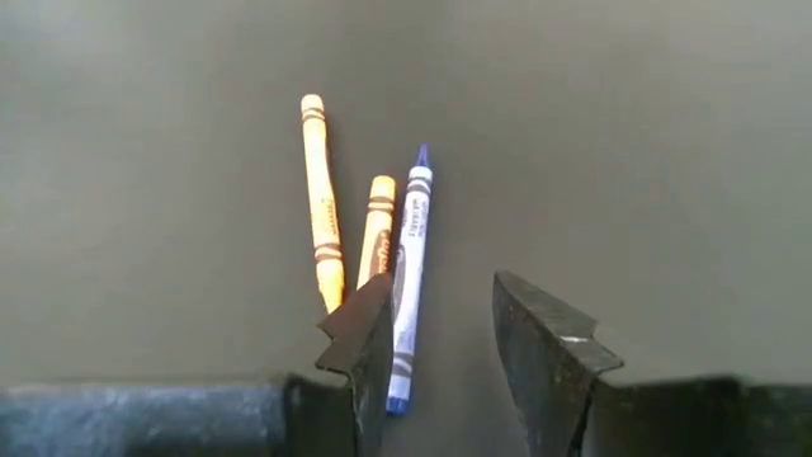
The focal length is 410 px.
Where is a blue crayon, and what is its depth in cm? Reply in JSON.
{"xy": [406, 274], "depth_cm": 12.9}
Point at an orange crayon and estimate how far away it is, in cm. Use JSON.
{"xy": [376, 229], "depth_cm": 13.7}
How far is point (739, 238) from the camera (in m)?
0.143
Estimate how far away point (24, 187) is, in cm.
17.0
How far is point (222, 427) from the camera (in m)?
0.032
